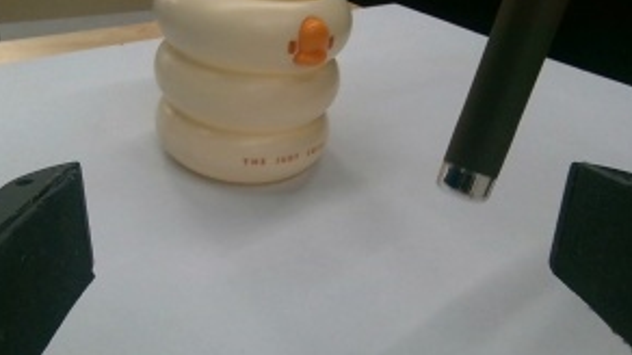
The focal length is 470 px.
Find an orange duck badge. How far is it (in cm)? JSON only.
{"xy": [312, 42], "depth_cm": 21.0}
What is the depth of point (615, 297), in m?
0.079
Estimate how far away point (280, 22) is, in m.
0.205
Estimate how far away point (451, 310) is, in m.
0.202
